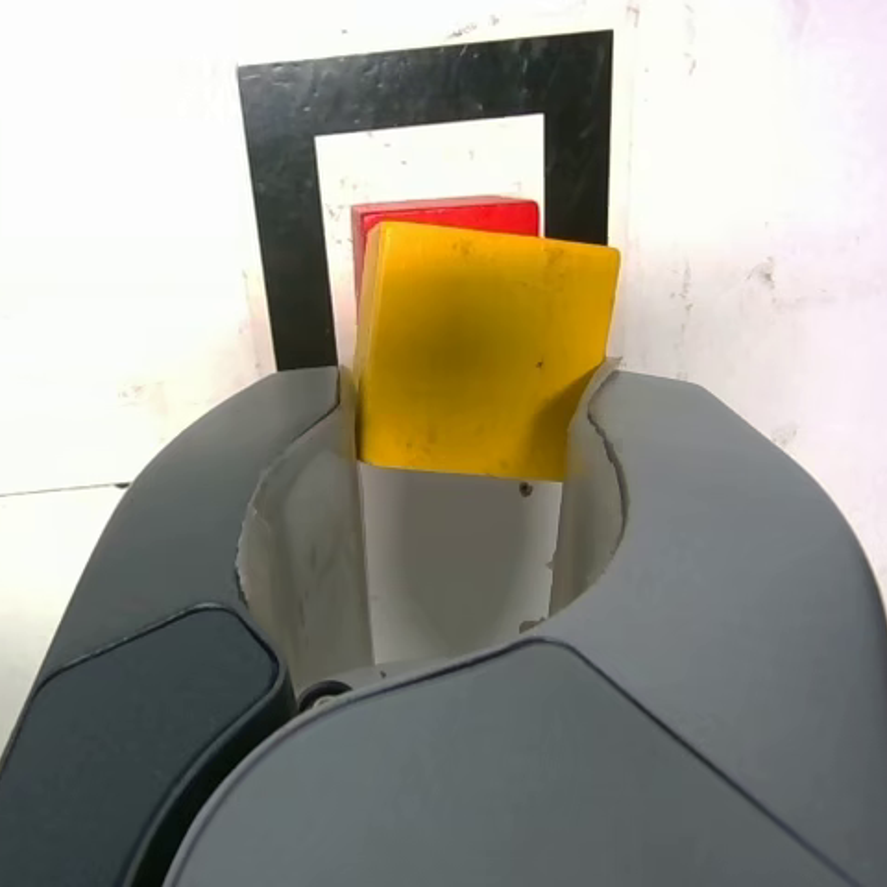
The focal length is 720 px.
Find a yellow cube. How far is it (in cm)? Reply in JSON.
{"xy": [481, 328], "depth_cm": 11.6}
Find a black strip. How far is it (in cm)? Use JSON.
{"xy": [555, 78], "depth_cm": 18.6}
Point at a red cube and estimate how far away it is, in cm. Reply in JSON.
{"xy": [481, 213], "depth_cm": 16.1}
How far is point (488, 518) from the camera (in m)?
0.232
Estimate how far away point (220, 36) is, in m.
0.179
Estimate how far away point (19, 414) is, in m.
0.211
